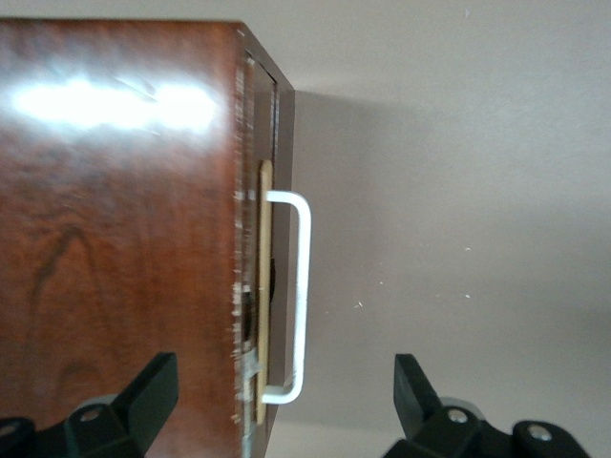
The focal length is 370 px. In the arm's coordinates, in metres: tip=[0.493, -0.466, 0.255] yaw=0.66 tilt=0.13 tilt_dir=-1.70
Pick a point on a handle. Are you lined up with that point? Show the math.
Handle: at (274, 395)
Spot straight below the gripper: (307, 293)
Gap right in the image ≈ -0.028 m
Gap up in the image ≈ -0.088 m
Image right, in the arm's axes = (cos(yaw), sin(yaw)) = (cos(0.66), sin(0.66)) = (0.790, 0.613)
Image up, in the arm's axes = (-sin(yaw), cos(yaw)) = (-0.613, 0.790)
Move = gap right × image right + gap up × image up = -0.028 × (0.790, 0.613) + (-0.088) × (-0.613, 0.790) = (0.032, -0.087) m
Target = tip + move = (0.493, -0.466) + (0.032, -0.087) = (0.525, -0.553) m
Distance to move = √(0.032² + (-0.087)²) = 0.093 m
Lined up (within 0.02 m)? 0.093 ≥ 0.02, so no
